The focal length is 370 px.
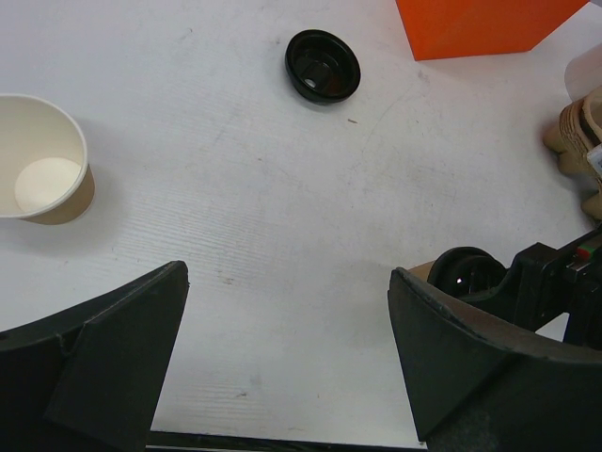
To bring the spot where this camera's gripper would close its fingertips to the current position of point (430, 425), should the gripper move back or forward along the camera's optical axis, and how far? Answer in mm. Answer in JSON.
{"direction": "back", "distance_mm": 49}

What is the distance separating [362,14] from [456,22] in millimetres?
117

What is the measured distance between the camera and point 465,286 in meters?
0.315

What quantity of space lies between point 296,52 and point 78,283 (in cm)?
32.2

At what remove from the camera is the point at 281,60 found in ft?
1.376

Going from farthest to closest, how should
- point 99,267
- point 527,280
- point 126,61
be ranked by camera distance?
point 126,61 → point 99,267 → point 527,280

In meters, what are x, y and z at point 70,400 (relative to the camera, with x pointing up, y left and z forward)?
(-0.035, 0.047, 0.075)

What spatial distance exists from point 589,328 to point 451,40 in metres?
0.379

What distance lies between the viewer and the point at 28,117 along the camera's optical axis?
0.872 ft

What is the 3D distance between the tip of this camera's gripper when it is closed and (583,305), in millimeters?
173

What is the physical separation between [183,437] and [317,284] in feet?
0.608

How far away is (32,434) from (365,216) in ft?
1.224

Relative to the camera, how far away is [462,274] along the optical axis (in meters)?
0.318

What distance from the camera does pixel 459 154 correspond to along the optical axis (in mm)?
471

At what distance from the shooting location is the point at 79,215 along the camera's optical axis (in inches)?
12.91

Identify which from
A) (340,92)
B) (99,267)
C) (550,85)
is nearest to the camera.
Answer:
(99,267)

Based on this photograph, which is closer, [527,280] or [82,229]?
[527,280]

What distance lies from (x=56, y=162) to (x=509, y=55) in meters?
0.595

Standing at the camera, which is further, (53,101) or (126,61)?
(126,61)

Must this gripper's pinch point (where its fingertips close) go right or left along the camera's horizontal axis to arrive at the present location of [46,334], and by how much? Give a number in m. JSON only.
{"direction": "left", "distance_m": 0.047}

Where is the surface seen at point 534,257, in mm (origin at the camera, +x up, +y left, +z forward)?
(-15, -130, 203)

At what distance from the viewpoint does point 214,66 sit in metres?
0.394

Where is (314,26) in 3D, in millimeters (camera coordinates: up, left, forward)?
(244, -19, 441)

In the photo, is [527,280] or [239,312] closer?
[527,280]

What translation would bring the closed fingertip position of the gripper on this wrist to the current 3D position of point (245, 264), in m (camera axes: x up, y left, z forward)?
(-0.016, 0.048, 0.218)

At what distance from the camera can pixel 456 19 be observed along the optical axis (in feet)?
1.341

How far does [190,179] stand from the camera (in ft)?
1.200
